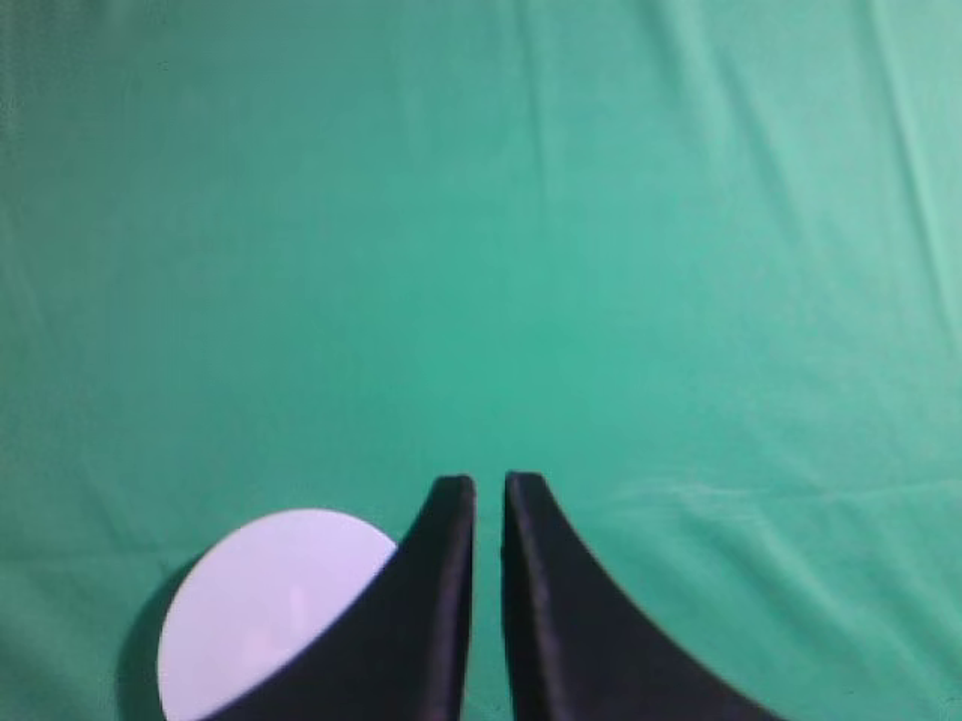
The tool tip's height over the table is two hundred forty-four millimetres.
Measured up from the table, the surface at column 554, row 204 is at zero millimetres.
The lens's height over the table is three hundred sixty-seven millimetres.
